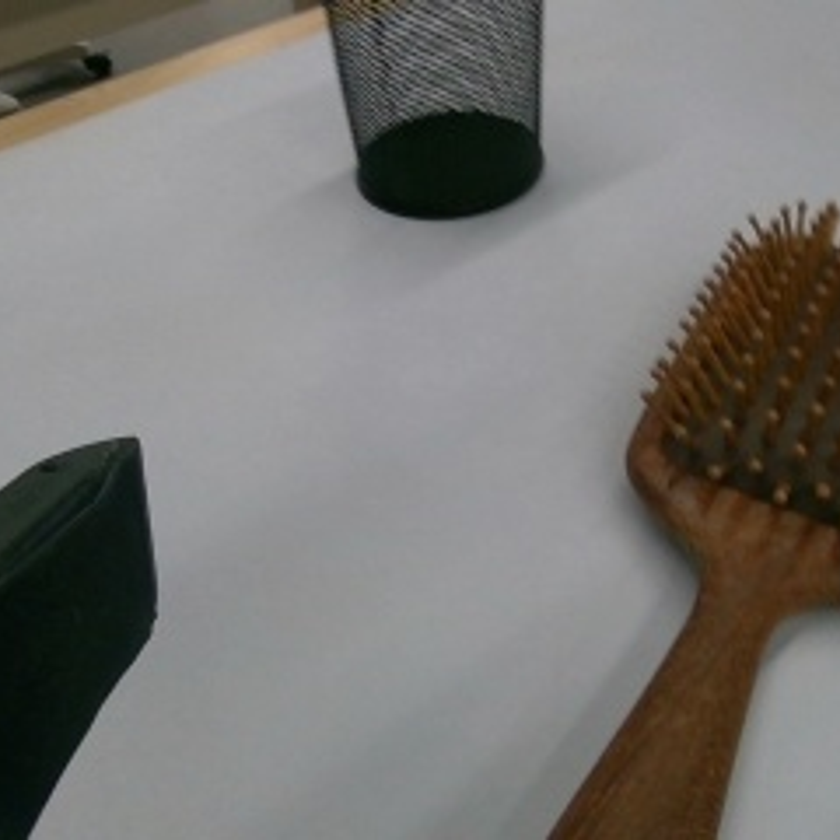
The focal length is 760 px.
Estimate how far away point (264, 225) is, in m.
0.323
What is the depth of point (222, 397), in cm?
25.4
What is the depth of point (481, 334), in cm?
26.3
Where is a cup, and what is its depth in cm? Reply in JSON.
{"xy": [439, 57], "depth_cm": 26.5}
